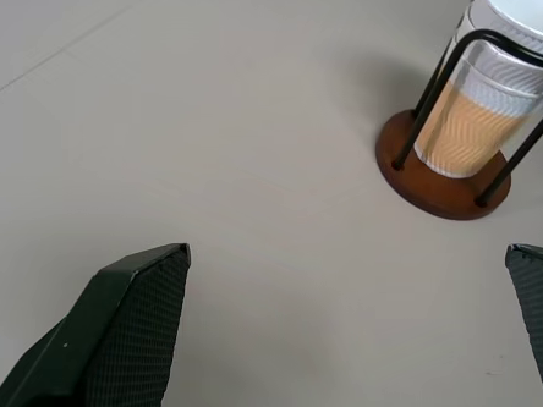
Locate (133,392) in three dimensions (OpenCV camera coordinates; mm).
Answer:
(-21, 29, 72)

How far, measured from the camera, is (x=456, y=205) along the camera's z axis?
0.330 m

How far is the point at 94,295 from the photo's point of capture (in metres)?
0.073

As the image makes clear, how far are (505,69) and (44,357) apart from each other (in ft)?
0.905

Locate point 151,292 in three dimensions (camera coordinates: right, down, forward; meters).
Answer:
(-0.020, 0.015, 0.081)

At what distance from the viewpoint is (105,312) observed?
0.069 metres

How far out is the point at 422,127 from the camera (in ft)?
1.030

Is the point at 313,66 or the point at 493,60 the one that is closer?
the point at 493,60

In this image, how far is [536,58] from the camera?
0.805 ft

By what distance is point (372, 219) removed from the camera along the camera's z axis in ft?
1.057

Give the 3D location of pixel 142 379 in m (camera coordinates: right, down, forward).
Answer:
(-0.020, 0.028, 0.076)

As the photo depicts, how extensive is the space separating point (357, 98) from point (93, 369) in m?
0.361

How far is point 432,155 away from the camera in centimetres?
33.8

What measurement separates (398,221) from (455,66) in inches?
4.16

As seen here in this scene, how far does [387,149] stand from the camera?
1.157 feet

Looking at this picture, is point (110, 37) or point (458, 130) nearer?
point (458, 130)

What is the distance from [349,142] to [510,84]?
12.2 centimetres

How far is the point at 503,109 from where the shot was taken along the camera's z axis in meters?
0.285

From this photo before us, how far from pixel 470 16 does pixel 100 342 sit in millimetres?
289

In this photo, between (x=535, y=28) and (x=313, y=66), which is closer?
(x=535, y=28)

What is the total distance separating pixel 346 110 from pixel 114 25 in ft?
0.658
